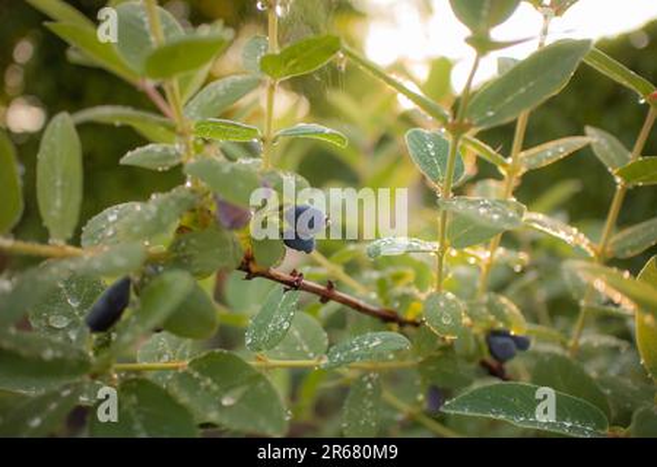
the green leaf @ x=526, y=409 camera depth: 26.2 cm
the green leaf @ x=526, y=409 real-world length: 4.3 cm
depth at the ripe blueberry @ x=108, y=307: 24.7 cm
